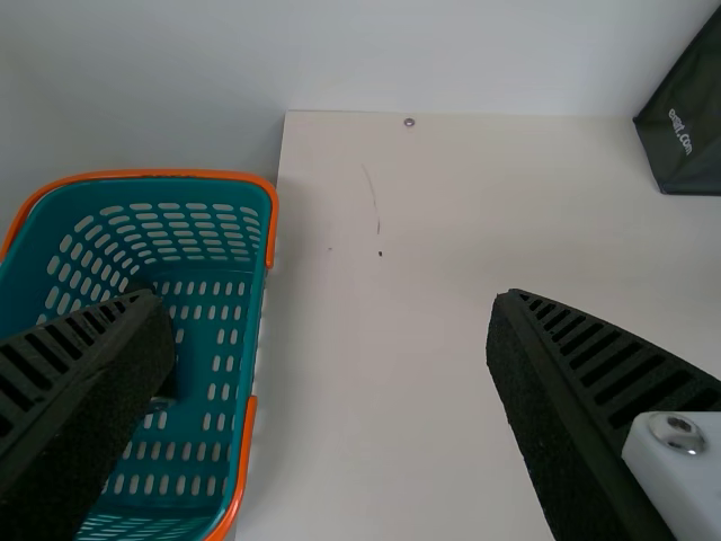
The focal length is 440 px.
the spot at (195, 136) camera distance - 0.647 m
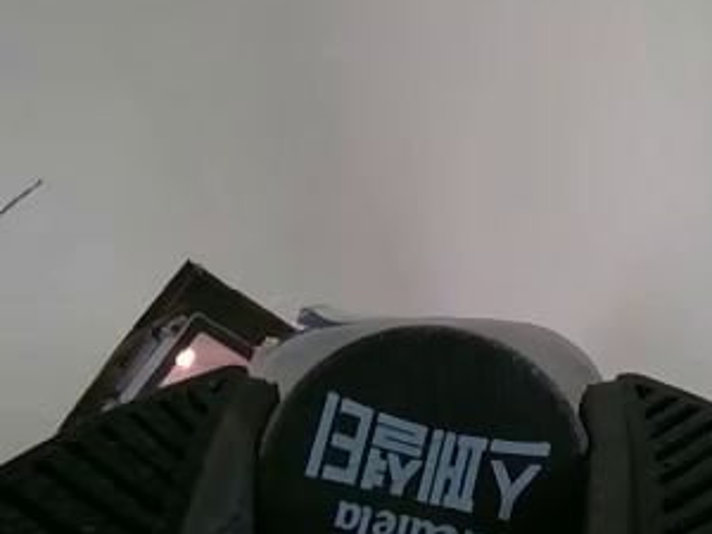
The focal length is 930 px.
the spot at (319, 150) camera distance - 0.342 m
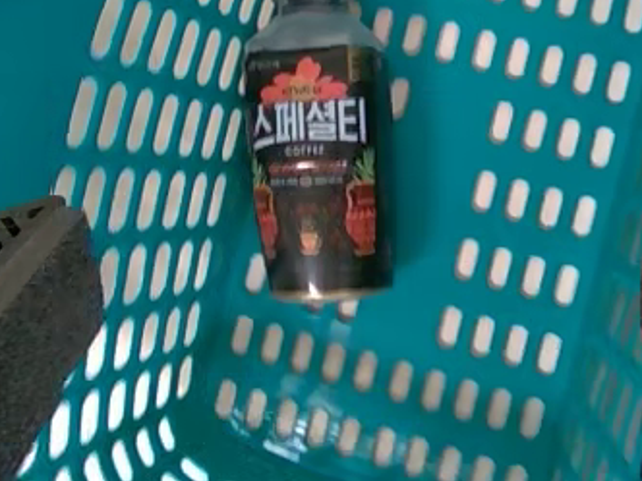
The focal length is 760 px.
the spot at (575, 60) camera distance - 0.375 m
